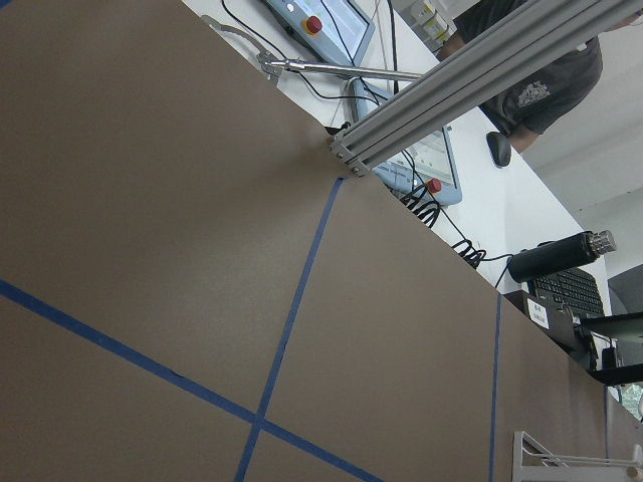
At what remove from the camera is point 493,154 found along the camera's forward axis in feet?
4.241

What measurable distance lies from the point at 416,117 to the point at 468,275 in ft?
1.089

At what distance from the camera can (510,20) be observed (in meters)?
0.478

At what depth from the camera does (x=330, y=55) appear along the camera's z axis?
876 mm

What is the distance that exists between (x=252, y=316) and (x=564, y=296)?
104.9 cm

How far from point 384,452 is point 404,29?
1.022m

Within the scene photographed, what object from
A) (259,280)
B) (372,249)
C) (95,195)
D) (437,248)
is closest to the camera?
(95,195)

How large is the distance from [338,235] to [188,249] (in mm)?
216

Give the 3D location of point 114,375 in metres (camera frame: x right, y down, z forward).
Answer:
(-0.170, 0.108, 0.382)

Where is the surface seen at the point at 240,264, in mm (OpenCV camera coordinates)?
(-87, 23, 498)

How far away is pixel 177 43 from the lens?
1.774ft

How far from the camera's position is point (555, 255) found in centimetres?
105.7

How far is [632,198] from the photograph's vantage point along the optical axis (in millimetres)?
2119

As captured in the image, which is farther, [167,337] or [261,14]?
[261,14]

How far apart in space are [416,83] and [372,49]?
543 millimetres

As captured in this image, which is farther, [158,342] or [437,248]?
[437,248]

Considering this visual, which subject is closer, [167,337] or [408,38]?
[167,337]

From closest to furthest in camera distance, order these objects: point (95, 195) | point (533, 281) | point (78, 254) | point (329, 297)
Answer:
point (78, 254), point (95, 195), point (329, 297), point (533, 281)

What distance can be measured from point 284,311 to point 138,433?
19.2cm

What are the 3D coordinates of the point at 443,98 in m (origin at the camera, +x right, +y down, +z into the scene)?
(0.144, -0.170, 0.549)

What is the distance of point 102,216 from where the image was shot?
418mm

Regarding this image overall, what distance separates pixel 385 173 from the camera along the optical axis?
0.863m

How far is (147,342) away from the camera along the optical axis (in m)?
0.408
